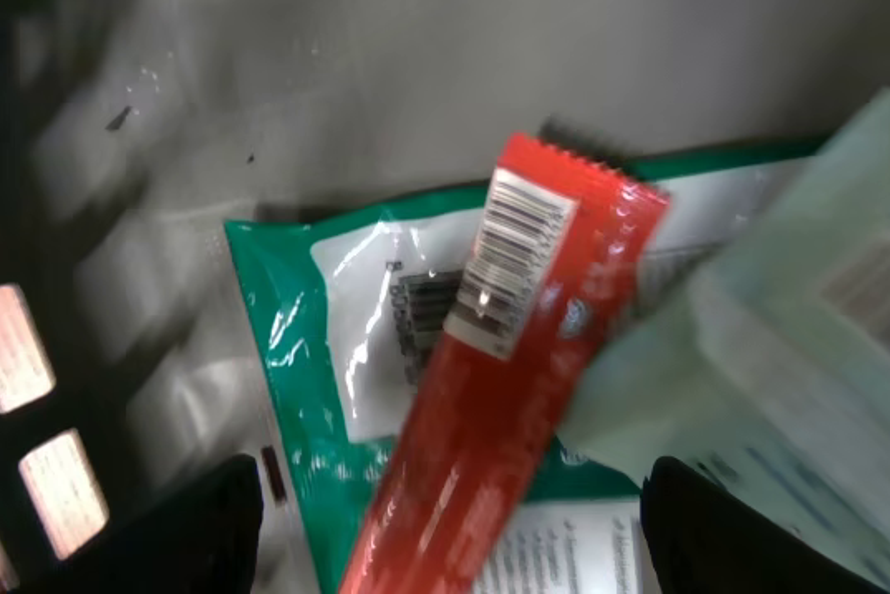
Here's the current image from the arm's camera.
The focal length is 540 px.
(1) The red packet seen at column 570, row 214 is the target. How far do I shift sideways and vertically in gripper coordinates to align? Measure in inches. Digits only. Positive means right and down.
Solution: 1.0, -1.6
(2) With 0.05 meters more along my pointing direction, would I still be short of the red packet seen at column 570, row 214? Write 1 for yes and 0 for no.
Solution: 0
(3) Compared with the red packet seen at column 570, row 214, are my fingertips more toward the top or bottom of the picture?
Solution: bottom
